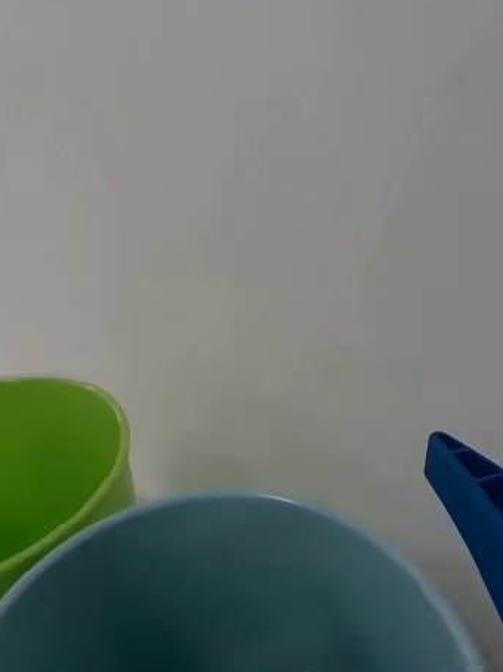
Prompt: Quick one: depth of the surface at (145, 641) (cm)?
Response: It's 26.8cm away.

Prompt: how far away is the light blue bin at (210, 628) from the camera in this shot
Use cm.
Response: It's 27.7cm away.

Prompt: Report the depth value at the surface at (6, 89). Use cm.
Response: The depth is 44.1cm.

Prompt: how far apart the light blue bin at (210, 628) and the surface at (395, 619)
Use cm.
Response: They're about 9.4cm apart.

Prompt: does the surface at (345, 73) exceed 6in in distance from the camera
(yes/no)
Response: Yes

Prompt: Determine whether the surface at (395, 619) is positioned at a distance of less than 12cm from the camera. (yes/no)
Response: No

